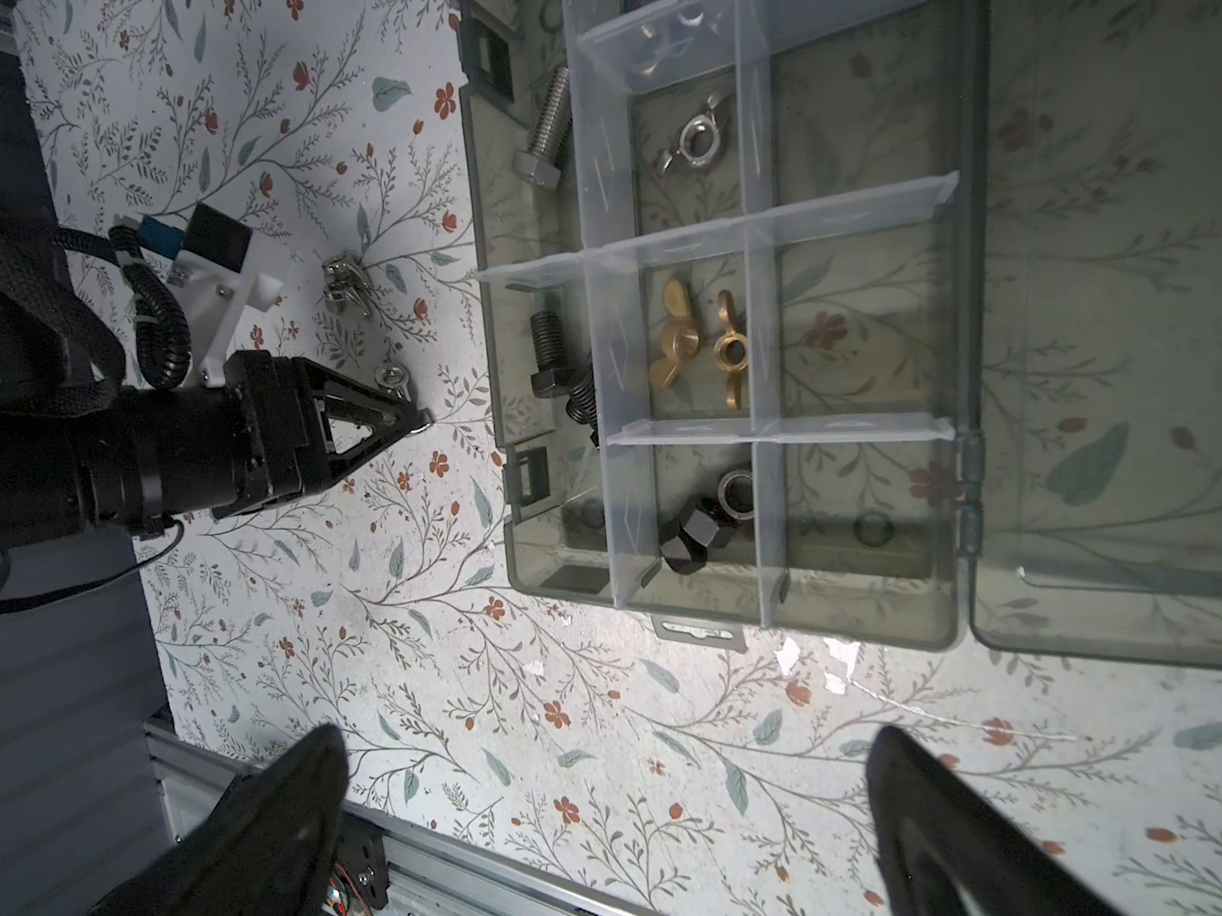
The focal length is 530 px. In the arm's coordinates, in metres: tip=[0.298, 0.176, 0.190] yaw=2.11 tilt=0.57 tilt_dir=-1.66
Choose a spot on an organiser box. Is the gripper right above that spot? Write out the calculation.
Organiser box: at (858, 627)
Going straight down, the gripper lands at: (753, 547)
Gap right in the picture ≈ 0.039 m
Gap up in the picture ≈ -0.028 m
Picture right, in the arm's axes = (cos(yaw), sin(yaw)) = (cos(2.11), sin(2.11)) = (-0.513, 0.858)
Picture up, in the arm's axes = (-sin(yaw), cos(yaw)) = (-0.858, -0.513)
Move = gap right · picture right + gap up · picture up = 0.039 · (-0.513, 0.858) + (-0.028) · (-0.858, -0.513) = (0.004, 0.048) m
Target = tip + move = (0.298, 0.176) + (0.004, 0.048) = (0.302, 0.224) m
Distance to move = √(0.004² + 0.048²) = 0.048 m
Lined up (within 0.02 m)? 0.048 ≥ 0.02, so no
